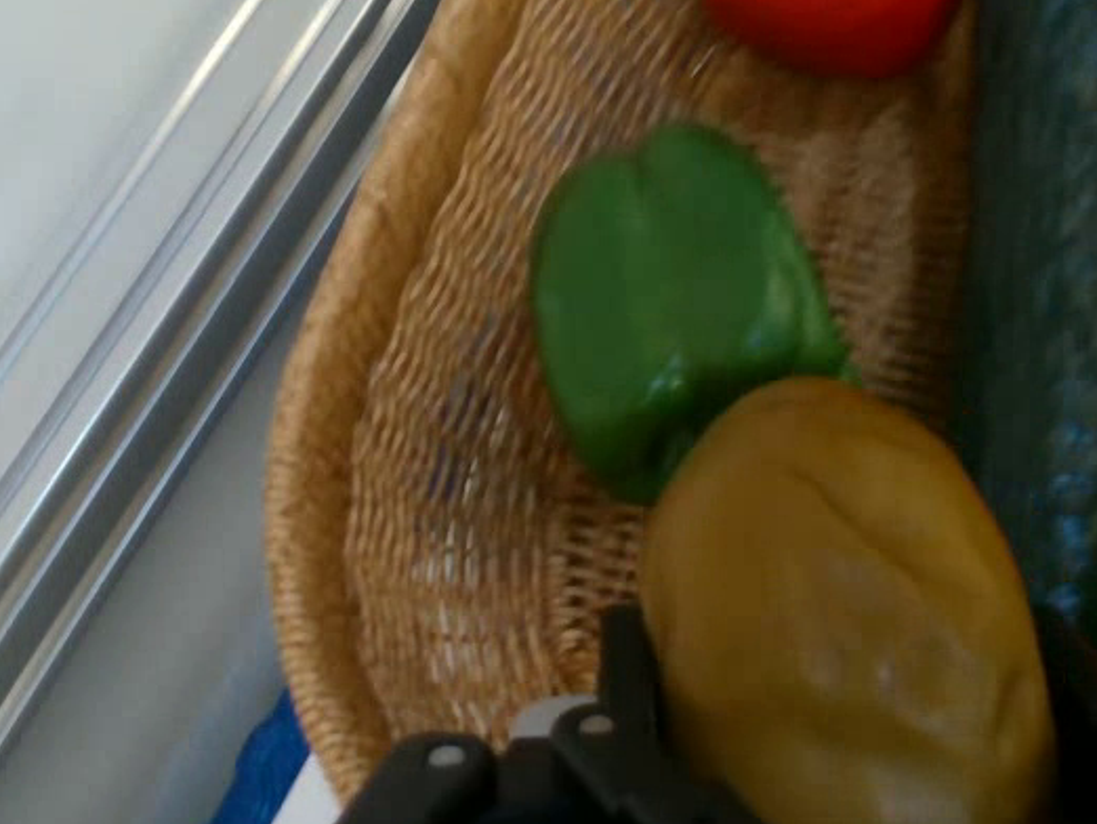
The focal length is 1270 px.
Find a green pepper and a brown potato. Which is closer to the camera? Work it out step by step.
Green pepper: at (669, 320), depth ~ 27.6 cm
Brown potato: at (845, 616), depth ~ 14.9 cm
Compare the depths: 14.9 < 27.6
Closer: brown potato
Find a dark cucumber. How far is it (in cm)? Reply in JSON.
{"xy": [1056, 257], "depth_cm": 28.2}
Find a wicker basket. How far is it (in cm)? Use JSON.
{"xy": [402, 553], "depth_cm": 29.8}
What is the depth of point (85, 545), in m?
0.383
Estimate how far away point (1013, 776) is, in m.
0.144
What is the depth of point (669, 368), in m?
0.273
